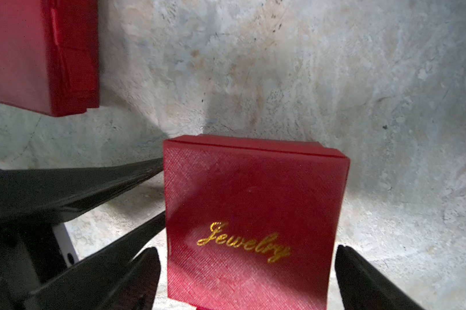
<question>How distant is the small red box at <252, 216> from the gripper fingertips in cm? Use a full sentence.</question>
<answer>The small red box at <252, 216> is located 2.3 cm from the end effector's fingertips.</answer>
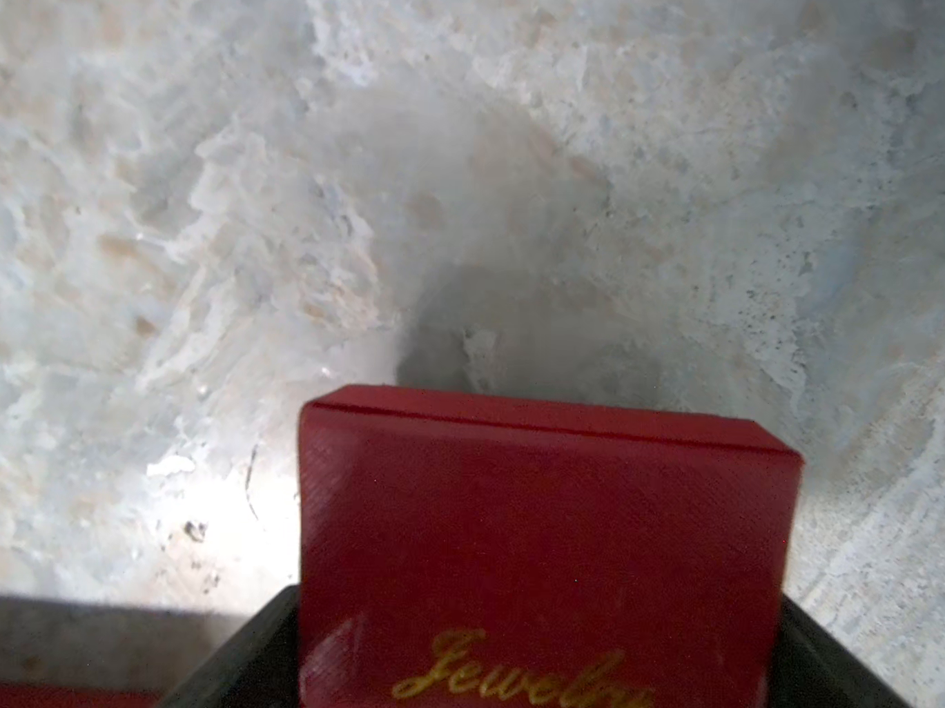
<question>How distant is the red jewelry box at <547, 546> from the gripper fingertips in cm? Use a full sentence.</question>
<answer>The red jewelry box is located 2.8 cm from the end effector's fingertips.</answer>
